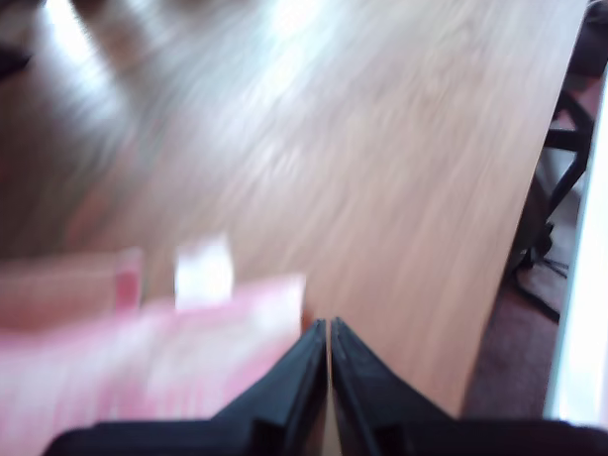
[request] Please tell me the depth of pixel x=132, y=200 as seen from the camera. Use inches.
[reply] 11.3 in
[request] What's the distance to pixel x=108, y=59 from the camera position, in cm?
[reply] 42.8 cm
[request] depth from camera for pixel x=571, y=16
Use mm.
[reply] 408 mm
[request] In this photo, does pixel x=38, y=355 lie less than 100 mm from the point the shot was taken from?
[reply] no
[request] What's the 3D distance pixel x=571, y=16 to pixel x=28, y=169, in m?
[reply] 0.472 m
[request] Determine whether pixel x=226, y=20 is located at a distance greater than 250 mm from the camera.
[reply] yes
